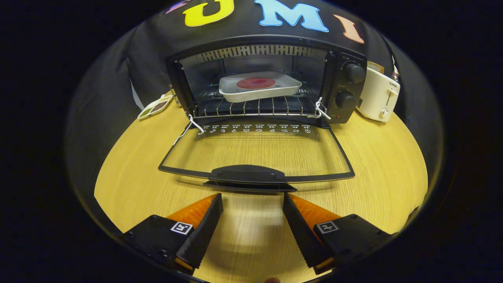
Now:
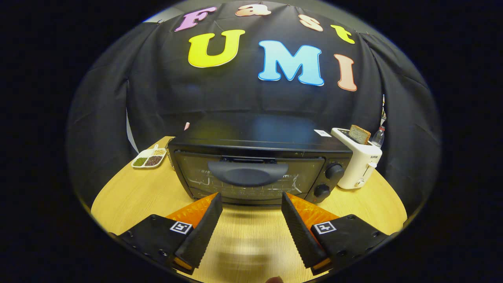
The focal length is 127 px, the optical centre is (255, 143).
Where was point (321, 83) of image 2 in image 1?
[326, 30]
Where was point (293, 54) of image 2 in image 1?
[291, 8]
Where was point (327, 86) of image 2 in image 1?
[334, 34]
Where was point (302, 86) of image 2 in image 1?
[308, 31]
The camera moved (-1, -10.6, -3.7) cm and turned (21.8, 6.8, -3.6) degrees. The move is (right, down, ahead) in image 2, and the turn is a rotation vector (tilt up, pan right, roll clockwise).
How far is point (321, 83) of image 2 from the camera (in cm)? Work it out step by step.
Same point in image 1: (326, 30)
Lens distortion: too large to triangulate
Estimated depth ≈ 58.8 cm
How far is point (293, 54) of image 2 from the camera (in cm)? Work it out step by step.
Same point in image 1: (291, 8)
Lens distortion: too large to triangulate
Estimated depth ≈ 50.8 cm
